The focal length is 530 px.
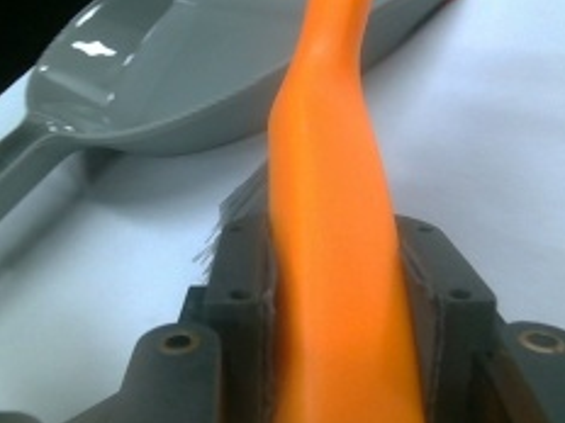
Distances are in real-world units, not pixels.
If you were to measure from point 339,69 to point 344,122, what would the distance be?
1.4 centimetres

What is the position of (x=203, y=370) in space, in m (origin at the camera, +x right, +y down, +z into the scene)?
(-0.009, 0.019, 0.063)

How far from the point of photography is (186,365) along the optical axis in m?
0.063

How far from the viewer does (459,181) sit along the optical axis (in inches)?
5.94

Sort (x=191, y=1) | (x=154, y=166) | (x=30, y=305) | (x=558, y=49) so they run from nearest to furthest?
1. (x=558, y=49)
2. (x=30, y=305)
3. (x=154, y=166)
4. (x=191, y=1)

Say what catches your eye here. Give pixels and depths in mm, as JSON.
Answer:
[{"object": "orange brush", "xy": [337, 217], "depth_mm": 89}]

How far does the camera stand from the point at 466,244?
0.137 metres

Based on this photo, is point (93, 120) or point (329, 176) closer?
point (329, 176)

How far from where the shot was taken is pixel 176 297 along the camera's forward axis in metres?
0.170

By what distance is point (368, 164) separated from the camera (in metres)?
0.096

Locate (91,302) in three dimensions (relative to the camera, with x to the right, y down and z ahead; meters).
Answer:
(-0.068, 0.033, 0.186)

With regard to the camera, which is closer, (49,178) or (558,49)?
(558,49)

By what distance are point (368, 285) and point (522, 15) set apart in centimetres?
14.4

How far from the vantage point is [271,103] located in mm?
186

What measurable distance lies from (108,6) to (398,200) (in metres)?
0.219

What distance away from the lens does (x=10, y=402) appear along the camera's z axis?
0.173 metres

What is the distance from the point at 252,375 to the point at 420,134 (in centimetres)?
11.6

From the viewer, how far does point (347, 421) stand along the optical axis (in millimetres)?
70
